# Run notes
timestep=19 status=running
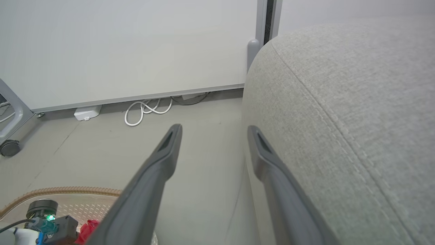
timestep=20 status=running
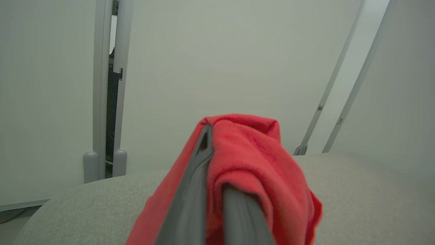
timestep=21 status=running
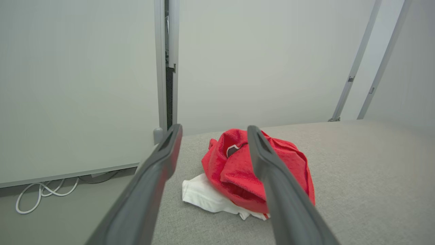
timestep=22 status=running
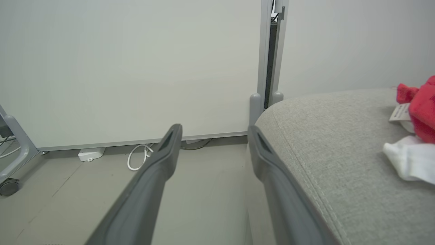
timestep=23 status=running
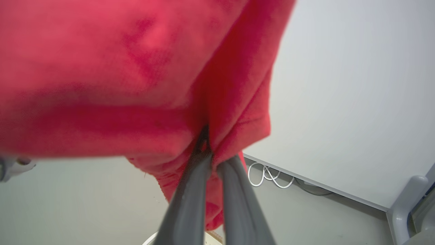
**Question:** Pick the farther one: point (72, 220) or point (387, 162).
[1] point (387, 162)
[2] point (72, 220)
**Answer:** [2] point (72, 220)

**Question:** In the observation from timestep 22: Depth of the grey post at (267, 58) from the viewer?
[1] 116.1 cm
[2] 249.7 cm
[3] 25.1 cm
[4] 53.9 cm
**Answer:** [4] 53.9 cm

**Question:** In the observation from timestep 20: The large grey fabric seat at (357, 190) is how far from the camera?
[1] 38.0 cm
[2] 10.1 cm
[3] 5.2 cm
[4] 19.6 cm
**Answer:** [1] 38.0 cm

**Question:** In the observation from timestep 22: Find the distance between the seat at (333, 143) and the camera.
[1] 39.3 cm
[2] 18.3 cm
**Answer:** [2] 18.3 cm

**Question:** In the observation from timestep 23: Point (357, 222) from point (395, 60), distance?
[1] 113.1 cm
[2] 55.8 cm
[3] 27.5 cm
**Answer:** [2] 55.8 cm

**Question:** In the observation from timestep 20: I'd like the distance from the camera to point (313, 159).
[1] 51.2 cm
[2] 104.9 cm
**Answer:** [1] 51.2 cm

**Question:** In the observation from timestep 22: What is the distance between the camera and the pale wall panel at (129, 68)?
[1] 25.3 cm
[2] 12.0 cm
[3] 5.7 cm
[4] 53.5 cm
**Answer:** [4] 53.5 cm

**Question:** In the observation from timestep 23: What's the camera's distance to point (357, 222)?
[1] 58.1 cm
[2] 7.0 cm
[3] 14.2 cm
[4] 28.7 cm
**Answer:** [1] 58.1 cm

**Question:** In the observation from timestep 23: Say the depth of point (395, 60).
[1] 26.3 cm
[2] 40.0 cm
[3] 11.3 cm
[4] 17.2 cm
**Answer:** [2] 40.0 cm

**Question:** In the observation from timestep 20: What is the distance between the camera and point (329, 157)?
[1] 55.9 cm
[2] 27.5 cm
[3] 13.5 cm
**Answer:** [1] 55.9 cm

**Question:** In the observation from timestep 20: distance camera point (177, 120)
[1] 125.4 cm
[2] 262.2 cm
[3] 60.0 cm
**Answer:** [3] 60.0 cm

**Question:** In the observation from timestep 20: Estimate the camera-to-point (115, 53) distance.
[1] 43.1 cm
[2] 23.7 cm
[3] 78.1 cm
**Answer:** [1] 43.1 cm

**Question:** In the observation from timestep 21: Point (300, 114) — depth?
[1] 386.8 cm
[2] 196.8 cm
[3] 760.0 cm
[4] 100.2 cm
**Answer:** [4] 100.2 cm

